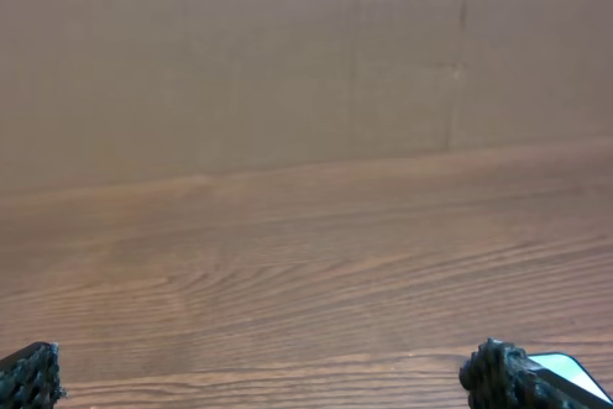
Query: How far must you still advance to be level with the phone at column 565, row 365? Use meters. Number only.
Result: 0.126
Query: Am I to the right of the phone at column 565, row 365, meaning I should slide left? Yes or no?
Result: No
